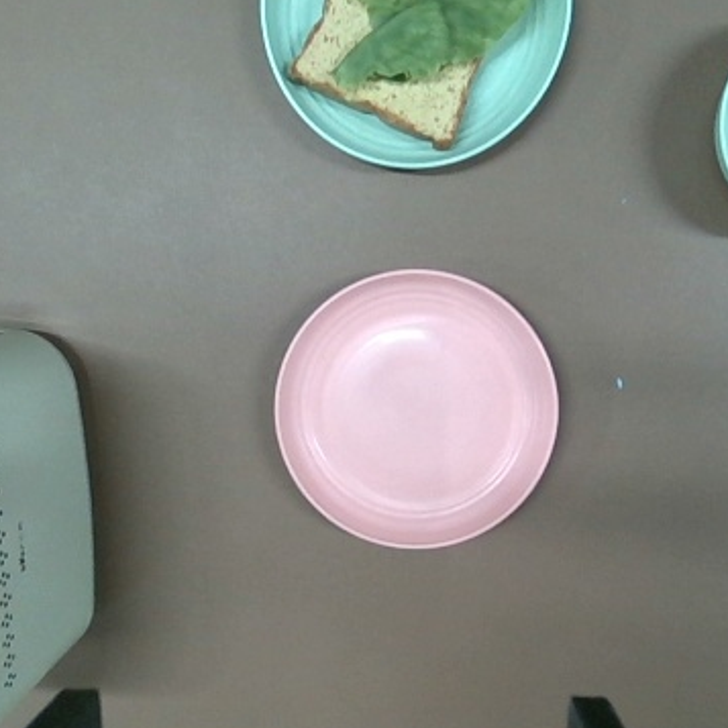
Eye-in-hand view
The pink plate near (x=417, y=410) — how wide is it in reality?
I'd estimate 20.1 centimeters.

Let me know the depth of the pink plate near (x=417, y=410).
Approximately 57.8 centimeters.

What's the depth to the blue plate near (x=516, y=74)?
It's roughly 51.6 centimeters from the lens.

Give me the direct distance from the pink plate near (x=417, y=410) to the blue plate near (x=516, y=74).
roughly 23.6 centimeters

